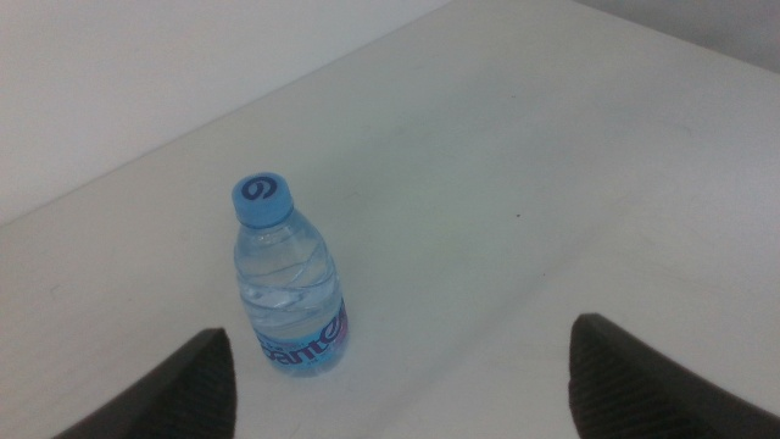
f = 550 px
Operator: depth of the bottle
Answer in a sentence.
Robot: From the viewpoint of this photo, the bottle is 30.7 cm away.
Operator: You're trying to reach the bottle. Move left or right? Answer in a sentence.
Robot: With the gripper as reference, the bottle sits to the left.
